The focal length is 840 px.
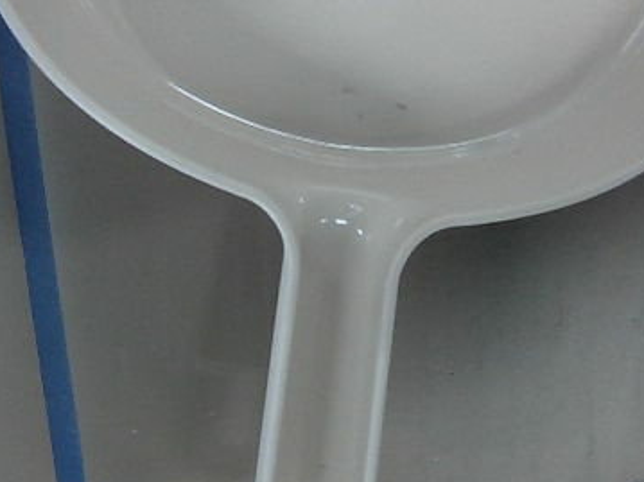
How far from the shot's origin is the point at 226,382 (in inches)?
11.43

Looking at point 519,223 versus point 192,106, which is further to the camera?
point 519,223

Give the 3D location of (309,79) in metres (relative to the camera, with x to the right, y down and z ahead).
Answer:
(-0.004, -0.051, 0.268)

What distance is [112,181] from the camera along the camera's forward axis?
0.902 feet

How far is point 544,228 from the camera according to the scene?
11.33 inches

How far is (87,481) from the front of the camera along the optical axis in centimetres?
29.4

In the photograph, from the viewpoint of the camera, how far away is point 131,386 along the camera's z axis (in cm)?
28.8

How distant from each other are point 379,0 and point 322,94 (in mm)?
33

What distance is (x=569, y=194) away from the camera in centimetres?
23.1

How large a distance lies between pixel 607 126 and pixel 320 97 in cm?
8.9

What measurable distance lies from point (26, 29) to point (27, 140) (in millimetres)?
48

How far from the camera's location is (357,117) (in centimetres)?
27.2

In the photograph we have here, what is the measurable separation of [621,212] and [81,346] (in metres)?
0.190

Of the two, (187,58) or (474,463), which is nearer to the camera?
(187,58)

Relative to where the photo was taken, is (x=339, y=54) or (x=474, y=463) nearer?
(x=339, y=54)

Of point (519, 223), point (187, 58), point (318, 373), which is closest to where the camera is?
point (318, 373)

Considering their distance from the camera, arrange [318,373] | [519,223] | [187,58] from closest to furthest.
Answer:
1. [318,373]
2. [187,58]
3. [519,223]

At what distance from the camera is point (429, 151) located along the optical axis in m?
0.275

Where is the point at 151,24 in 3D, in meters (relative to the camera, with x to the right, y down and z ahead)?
(-0.052, -0.066, 0.261)

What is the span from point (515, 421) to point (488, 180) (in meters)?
0.100

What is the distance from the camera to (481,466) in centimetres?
30.3

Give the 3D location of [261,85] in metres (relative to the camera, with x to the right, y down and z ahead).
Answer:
(-0.019, -0.049, 0.268)

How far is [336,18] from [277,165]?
2.16 inches
